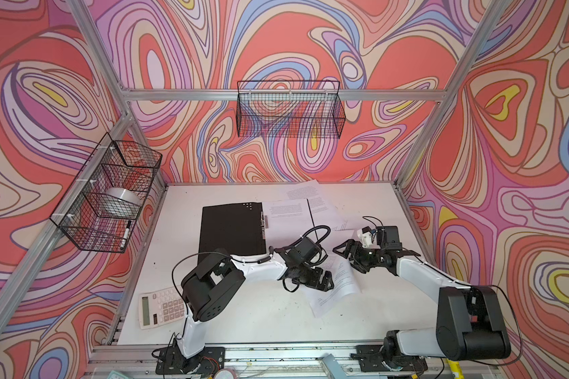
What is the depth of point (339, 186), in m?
1.25
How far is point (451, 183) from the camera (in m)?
0.92
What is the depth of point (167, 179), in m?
1.25
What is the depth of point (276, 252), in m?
0.67
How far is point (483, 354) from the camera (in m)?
0.43
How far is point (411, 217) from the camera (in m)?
1.17
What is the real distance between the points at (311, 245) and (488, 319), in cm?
39.8
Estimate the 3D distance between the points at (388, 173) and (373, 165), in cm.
11.0
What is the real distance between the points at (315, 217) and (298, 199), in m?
0.13
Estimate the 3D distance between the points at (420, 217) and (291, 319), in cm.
75.5
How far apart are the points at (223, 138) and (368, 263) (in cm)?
76.8
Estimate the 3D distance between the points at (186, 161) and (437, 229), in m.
1.13
